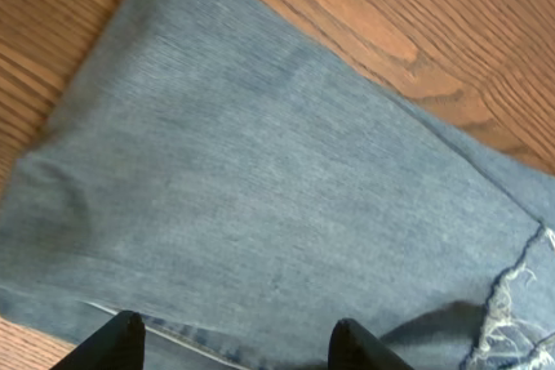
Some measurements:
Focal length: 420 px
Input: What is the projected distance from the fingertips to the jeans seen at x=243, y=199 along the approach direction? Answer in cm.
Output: About 13.9 cm along the axis.
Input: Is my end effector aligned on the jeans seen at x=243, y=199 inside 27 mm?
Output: No
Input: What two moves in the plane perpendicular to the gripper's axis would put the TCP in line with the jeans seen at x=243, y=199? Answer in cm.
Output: Move the gripper 0.2 cm to the right and 3.9 cm down.
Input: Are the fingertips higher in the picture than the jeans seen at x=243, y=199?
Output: No.
